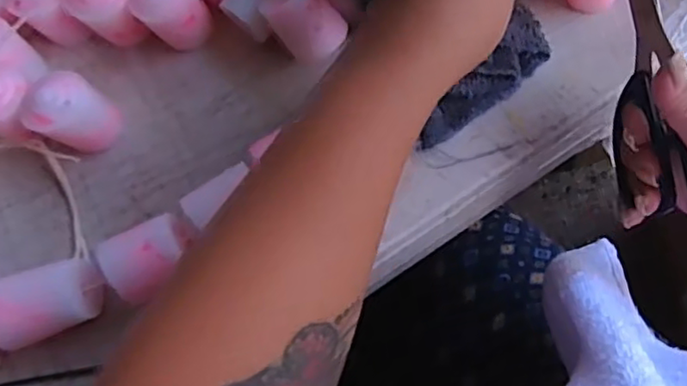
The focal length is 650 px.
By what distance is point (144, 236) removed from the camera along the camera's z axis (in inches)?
14.88

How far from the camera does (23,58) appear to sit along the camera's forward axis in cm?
45.1

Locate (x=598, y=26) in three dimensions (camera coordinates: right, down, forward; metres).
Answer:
(0.163, -0.107, 0.385)

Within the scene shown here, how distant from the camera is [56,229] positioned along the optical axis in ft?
1.42

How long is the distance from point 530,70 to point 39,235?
0.30 metres

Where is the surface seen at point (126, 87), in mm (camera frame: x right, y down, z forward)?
(-130, -69, 458)

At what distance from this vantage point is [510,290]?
484 mm

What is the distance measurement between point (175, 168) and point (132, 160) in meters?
0.03

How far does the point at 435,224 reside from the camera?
15.05 inches

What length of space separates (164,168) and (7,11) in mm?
132

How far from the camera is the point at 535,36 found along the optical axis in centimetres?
38.6

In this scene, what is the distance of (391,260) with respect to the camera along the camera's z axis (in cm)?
38.5

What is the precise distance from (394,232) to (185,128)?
147mm

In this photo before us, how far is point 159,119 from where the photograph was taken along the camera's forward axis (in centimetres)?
43.9

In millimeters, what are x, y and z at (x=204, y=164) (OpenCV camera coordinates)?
(-77, -19, 422)

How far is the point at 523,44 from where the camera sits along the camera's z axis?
1.256 feet
